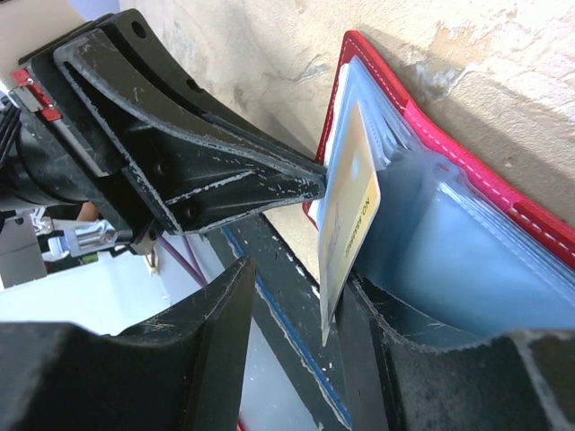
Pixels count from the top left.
I'm trying to figure out how much farther back the spot at (254, 21) is than the spot at (92, 131). Any idea, in m? A rough figure will do. Digits only.
=> 0.06
What distance separates the spot at (225, 217) from the camera, in m? A rough figure will do. Digits only.
=> 0.19
Looking at this photo, is the spot at (25, 413) farther from the camera than the spot at (324, 382)? Yes or no?
=> no
What is the distance between the camera and the spot at (433, 90), in m? A rough figure will do. Digits only.
=> 0.12
Is the spot at (298, 251) less than 0.11 m out from the lens? Yes or no?
=> no
How far is it from the spot at (298, 251) over to the spot at (225, 217), in m? A rough figure will do. Digits only.
=> 0.07
